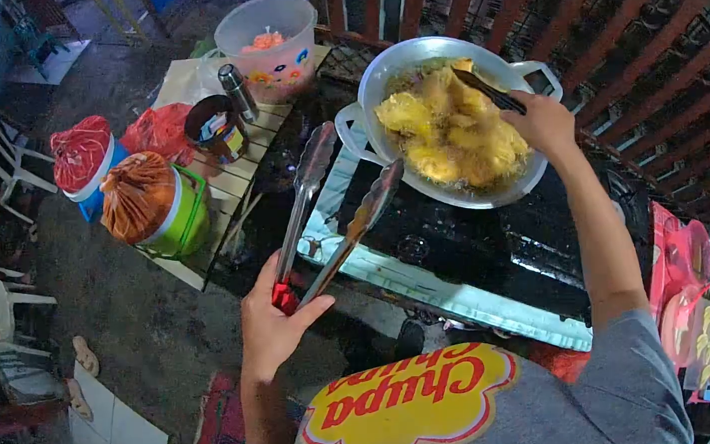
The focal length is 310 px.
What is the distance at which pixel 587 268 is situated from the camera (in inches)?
11.26

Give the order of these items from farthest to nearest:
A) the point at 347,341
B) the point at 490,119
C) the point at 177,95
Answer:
the point at 347,341, the point at 177,95, the point at 490,119

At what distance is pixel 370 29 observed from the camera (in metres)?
1.132

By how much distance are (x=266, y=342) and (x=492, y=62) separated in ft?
1.894

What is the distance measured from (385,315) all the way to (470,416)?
107.7 centimetres

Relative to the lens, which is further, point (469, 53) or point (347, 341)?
point (347, 341)

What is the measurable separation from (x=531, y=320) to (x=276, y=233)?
3.406 ft

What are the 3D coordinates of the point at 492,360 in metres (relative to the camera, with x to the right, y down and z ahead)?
(0.131, 0.133, 0.253)

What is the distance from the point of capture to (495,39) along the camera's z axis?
1.023 m

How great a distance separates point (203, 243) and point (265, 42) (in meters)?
0.675

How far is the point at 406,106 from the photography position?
482mm

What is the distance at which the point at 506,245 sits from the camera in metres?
0.498

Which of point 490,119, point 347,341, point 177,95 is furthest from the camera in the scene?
point 347,341

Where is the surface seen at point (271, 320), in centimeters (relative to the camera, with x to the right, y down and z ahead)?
(-8.4, 9.9, 29.1)

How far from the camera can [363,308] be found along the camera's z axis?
1238 millimetres

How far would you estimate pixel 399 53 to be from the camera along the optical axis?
47.6 cm

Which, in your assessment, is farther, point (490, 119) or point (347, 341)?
point (347, 341)

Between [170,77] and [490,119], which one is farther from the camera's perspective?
[170,77]

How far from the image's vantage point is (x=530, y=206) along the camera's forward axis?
488 mm

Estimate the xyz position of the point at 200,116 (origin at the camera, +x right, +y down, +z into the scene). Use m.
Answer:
(-0.481, -0.324, 0.830)

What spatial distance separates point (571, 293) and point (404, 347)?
0.829 meters

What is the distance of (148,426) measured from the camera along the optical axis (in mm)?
1096

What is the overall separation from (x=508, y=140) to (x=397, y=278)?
328mm
